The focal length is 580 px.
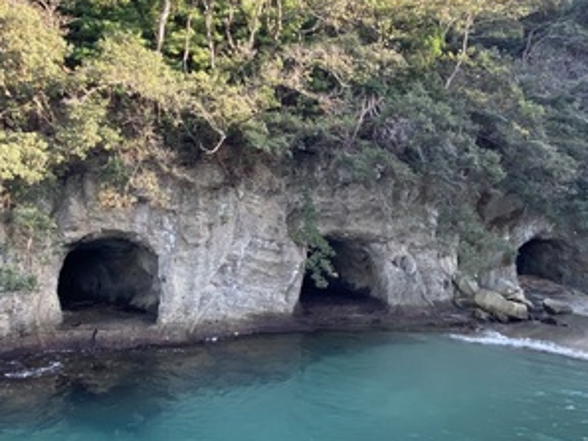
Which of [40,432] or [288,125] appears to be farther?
[288,125]

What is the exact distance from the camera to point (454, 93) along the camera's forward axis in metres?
18.3

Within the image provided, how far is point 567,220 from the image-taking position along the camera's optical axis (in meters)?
20.0

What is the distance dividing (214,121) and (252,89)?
155 cm

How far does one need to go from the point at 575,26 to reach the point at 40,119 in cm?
2036

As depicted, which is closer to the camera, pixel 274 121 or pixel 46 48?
pixel 46 48

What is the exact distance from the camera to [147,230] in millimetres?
15813

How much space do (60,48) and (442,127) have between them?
10.3 meters

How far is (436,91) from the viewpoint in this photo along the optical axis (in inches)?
712

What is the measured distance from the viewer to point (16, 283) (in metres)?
13.6

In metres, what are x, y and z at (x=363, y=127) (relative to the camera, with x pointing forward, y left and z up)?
(17.22, -2.04, 2.79)

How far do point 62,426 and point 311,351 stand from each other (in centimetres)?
672

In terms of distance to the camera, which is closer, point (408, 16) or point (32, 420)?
point (32, 420)

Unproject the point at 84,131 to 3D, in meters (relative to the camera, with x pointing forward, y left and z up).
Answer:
(12.90, 4.70, 2.02)

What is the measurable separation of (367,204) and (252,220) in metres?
3.73

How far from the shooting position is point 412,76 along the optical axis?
1822 cm

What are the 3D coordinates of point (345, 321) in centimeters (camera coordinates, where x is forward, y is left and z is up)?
(1773, -154, -301)

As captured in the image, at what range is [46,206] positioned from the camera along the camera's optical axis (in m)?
14.6

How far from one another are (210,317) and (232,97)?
6.16 meters

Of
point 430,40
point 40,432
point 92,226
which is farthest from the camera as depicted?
point 430,40

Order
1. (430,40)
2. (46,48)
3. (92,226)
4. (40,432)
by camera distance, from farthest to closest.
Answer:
(430,40)
(92,226)
(46,48)
(40,432)

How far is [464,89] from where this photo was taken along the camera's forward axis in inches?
716

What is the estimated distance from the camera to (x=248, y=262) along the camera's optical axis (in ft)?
55.8
